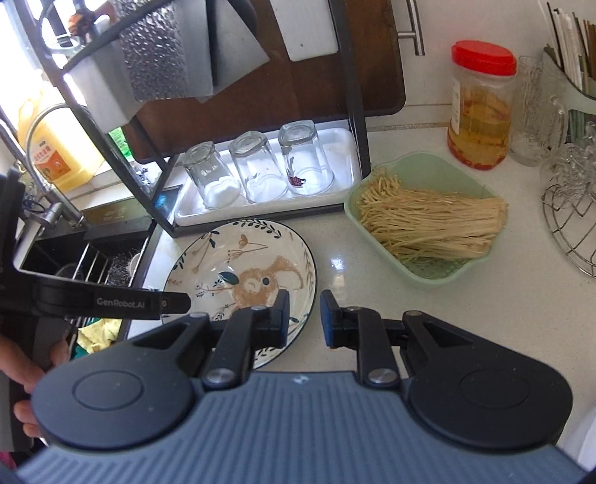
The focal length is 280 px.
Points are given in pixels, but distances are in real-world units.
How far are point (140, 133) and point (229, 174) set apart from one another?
0.479ft

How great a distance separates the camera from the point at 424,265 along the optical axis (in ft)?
0.863

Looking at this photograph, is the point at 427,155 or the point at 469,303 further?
the point at 427,155

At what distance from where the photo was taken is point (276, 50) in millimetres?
259

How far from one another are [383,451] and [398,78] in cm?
33.9

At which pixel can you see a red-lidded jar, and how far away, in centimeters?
(481, 108), 26.8 centimeters

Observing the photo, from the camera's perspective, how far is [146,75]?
20.5cm

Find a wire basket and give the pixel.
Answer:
(570, 231)

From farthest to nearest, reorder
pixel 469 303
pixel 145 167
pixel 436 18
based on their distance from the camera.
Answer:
pixel 145 167 → pixel 436 18 → pixel 469 303

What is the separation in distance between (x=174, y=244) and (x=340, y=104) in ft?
0.977

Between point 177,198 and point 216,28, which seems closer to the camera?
point 216,28

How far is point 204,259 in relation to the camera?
1.071 ft

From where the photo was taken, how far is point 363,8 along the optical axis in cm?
22.6

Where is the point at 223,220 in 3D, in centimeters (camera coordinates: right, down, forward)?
(-10.6, -1.3, 35.9)

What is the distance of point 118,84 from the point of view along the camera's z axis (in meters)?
0.205

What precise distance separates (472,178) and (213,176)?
33.9 cm

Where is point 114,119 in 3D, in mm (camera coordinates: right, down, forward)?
(-203, -120, 231)

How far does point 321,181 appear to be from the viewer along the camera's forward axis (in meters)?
0.343

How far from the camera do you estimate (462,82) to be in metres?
0.264
